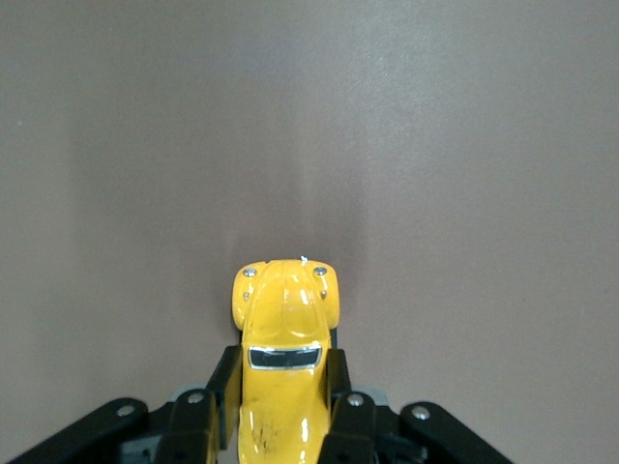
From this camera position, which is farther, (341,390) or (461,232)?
(461,232)

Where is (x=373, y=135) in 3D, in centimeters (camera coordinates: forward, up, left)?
(17.8, 4.6, -2.9)

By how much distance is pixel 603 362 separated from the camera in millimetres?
182

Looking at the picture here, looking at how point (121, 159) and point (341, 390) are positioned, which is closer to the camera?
point (341, 390)

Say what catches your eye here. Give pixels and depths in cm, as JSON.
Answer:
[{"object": "yellow beetle car", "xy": [285, 329], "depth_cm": 15.0}]

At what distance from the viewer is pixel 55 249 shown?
0.578 ft

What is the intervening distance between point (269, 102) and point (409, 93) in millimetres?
67

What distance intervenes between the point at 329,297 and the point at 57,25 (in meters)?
0.18

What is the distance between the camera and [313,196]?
7.00 inches

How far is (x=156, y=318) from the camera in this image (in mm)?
177

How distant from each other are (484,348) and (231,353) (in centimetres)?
12.0

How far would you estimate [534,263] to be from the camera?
0.18 m

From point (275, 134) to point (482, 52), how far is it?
0.11 m

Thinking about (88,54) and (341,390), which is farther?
(88,54)

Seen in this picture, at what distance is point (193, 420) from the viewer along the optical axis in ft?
0.35

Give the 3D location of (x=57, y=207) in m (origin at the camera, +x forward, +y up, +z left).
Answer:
(0.176, 0.012, 0.121)

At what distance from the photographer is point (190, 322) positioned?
0.583 feet

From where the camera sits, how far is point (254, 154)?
0.581 ft
